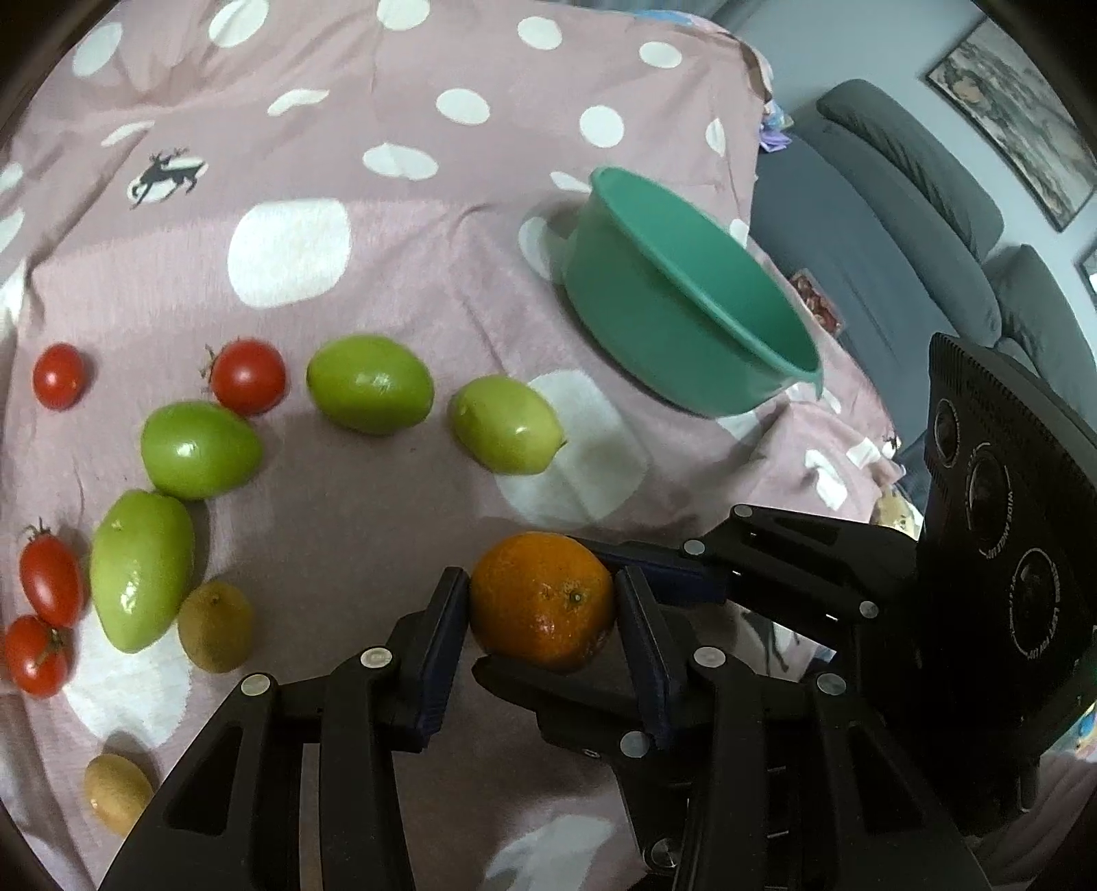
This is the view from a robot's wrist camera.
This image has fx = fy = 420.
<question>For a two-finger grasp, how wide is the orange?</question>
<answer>4.0 centimeters</answer>
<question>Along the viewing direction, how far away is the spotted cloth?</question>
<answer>20.5 centimeters</answer>
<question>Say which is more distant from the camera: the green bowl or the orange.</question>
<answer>the green bowl</answer>
